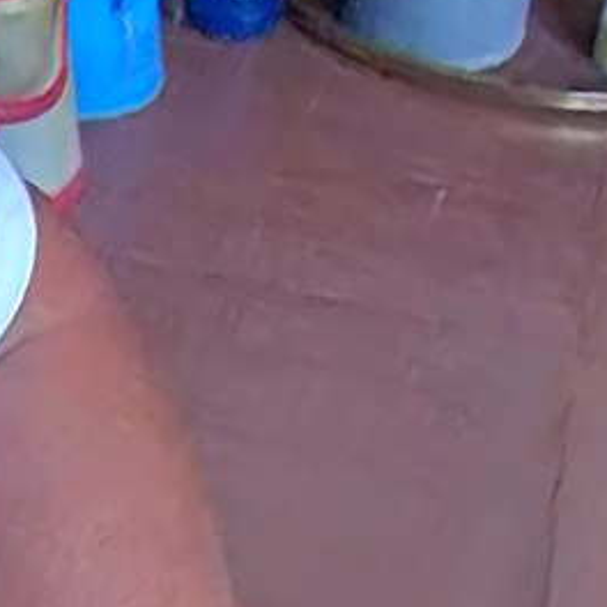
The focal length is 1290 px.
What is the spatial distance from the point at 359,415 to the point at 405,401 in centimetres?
5.0

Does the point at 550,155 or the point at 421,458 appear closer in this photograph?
the point at 421,458

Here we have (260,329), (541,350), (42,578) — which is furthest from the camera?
(260,329)

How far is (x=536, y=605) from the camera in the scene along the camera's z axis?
111.5cm

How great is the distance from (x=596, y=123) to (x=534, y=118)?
6.8 centimetres

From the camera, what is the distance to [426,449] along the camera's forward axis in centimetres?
120.2

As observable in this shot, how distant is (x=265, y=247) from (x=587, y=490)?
1.307 feet

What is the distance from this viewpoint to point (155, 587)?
0.287 m

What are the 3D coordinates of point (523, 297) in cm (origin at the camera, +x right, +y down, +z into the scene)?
(19.7, -0.6, 118.0)

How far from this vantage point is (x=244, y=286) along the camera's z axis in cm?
132.2

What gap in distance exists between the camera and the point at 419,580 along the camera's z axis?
1.175 metres

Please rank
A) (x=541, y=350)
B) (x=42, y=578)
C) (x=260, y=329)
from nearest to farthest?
(x=42, y=578), (x=541, y=350), (x=260, y=329)

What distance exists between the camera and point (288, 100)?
1416 mm

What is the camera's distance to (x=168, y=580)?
29.0 cm

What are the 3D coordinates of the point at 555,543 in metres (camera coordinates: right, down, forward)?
(0.213, 0.204, 1.123)

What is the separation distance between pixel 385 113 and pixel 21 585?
46.71 inches

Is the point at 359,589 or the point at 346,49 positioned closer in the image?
the point at 359,589

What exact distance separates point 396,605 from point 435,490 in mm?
108

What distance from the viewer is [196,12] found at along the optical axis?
139.6 cm

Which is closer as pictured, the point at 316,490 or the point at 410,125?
the point at 316,490

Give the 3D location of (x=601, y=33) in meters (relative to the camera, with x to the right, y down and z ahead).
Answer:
(0.326, -0.297, 1.434)

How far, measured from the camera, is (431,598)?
117.6 centimetres

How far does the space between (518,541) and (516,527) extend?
0.012 meters
